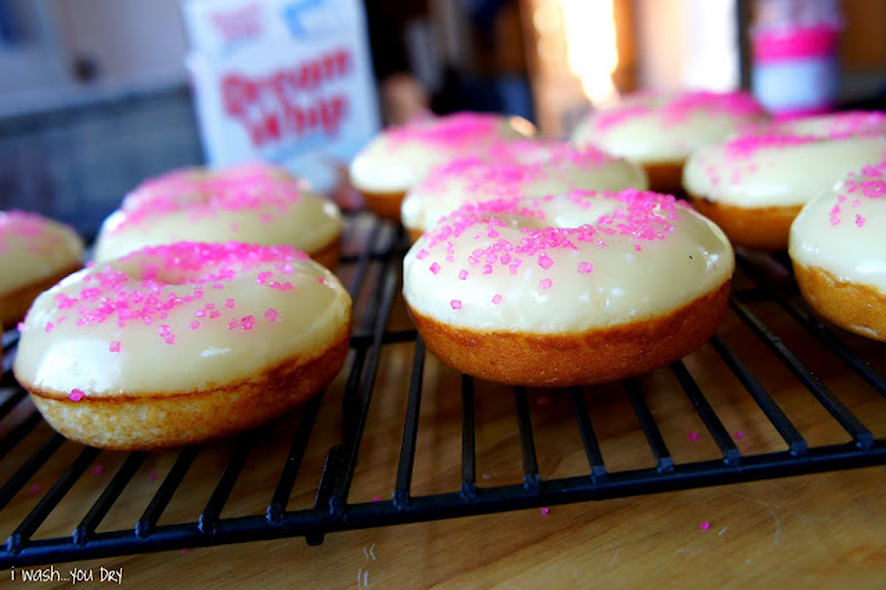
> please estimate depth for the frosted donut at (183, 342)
245 millimetres
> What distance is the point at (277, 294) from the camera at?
259 millimetres
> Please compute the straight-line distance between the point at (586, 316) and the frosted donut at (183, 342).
92 millimetres
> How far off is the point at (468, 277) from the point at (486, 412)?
39 millimetres
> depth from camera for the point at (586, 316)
244 millimetres
